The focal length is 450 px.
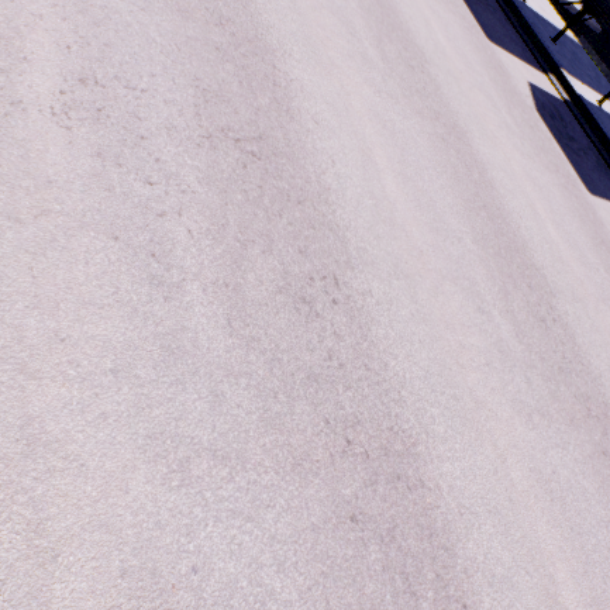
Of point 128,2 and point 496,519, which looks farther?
point 128,2

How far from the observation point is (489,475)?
3.90 meters

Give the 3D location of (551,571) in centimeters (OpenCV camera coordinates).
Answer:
(211, 228, 366)

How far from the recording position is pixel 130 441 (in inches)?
97.6

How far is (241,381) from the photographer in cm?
310

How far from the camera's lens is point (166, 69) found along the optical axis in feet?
15.1

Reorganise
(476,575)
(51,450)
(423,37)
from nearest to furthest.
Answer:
(51,450) → (476,575) → (423,37)

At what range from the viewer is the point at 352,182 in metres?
5.32

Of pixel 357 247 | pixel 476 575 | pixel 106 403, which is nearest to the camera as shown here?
pixel 106 403

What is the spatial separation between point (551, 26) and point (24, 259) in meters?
20.4

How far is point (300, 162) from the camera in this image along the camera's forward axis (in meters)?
4.97

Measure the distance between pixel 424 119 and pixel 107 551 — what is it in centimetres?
729

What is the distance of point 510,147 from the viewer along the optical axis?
9.02 metres

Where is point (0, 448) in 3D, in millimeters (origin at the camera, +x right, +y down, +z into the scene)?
(-1528, 726, 2137)

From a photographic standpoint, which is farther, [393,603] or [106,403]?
[393,603]

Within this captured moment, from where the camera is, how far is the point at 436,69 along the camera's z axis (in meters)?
9.01

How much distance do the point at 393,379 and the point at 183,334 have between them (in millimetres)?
1876

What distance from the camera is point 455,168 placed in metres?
7.10

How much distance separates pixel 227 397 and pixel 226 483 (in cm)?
58

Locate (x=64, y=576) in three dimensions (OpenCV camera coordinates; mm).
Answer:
(-1152, 1301, 1966)

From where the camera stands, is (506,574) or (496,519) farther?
(496,519)

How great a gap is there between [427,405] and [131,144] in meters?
3.32

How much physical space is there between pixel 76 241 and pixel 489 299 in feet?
14.9
